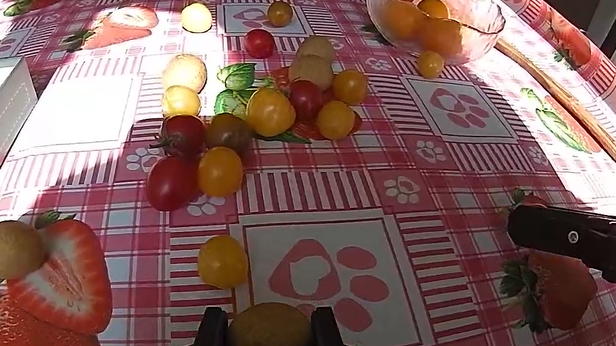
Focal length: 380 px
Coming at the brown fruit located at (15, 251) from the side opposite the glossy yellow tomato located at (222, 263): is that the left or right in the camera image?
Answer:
left
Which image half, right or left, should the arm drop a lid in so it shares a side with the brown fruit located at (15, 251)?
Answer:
left
